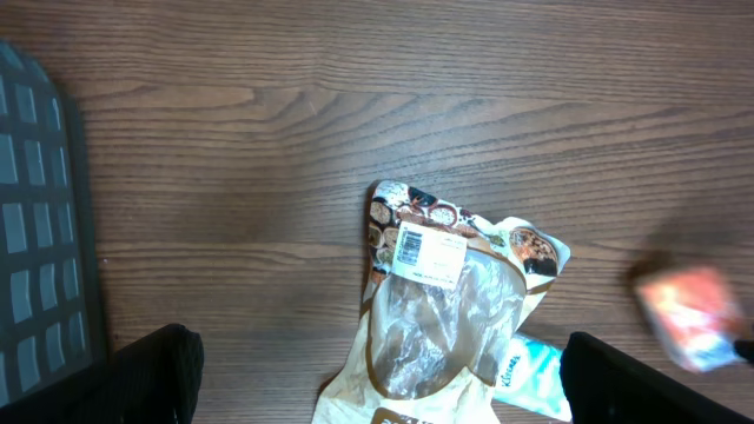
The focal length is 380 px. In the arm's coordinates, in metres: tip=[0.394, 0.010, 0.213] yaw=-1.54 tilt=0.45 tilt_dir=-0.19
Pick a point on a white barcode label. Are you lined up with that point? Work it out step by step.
White barcode label: at (430, 249)
Going straight down, the gripper lands at: (350, 250)
Offset right in the picture ~ 0.055 m
Offset up in the picture ~ 0.006 m
Picture right, in the arm's axes = (cos(yaw), sin(yaw)) = (cos(-1.54), sin(-1.54)) = (0.031, -1.000)
Picture up, in the arm's axes = (-sin(yaw), cos(yaw)) = (1.000, 0.031)
Move = offset right * picture right + offset up * picture up = 0.055 * (0.031, -1.000) + 0.006 * (1.000, 0.031) = (0.008, -0.055) m
Target = tip + move = (0.394, 0.010) + (0.008, -0.055) = (0.402, -0.045) m
Distance to move = sqrt(0.008**2 + (-0.055)**2) = 0.056 m
Lined up (within 0.02 m)? 0.056 >= 0.02, so no
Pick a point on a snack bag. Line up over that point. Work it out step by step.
Snack bag: at (687, 299)
Going straight down, the gripper lands at: (350, 250)
Offset right in the picture ~ 0.268 m
Offset up in the picture ~ -0.036 m
Picture right, in the arm's axes = (cos(yaw), sin(yaw)) = (cos(-1.54), sin(-1.54)) = (0.031, -1.000)
Picture up, in the arm's axes = (-sin(yaw), cos(yaw)) = (1.000, 0.031)
Move = offset right * picture right + offset up * picture up = 0.268 * (0.031, -1.000) + (-0.036) * (1.000, 0.031) = (-0.028, -0.269) m
Target = tip + move = (0.394, 0.010) + (-0.028, -0.269) = (0.366, -0.259) m
Distance to move = sqrt((-0.028)**2 + (-0.269)**2) = 0.270 m
Lined up before moving (within 0.02 m)? 0.270 >= 0.02, so no
